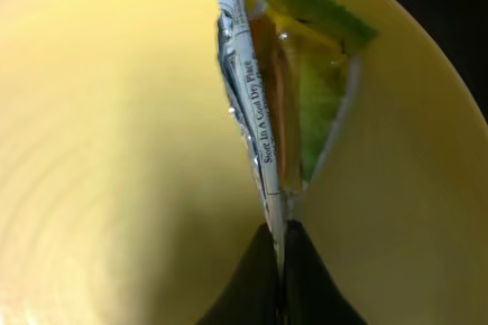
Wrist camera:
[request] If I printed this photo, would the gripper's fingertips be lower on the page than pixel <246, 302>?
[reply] No.
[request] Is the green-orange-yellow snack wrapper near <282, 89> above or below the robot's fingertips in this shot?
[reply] Above.
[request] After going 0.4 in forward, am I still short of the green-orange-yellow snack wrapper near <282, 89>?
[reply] Yes.
